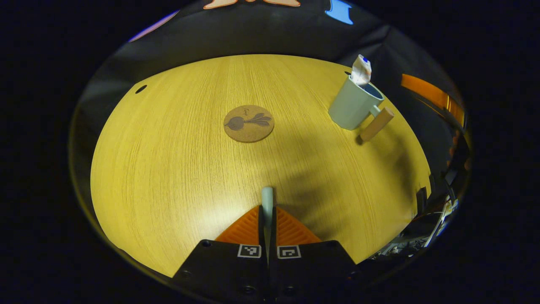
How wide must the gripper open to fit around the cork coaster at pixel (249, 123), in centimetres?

8.0 centimetres

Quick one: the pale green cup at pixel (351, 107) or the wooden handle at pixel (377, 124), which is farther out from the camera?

the pale green cup

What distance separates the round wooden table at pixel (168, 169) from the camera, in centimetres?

15.8 centimetres

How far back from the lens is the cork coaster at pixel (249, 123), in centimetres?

20.2 centimetres

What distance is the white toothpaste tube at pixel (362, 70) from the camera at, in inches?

5.8 inches

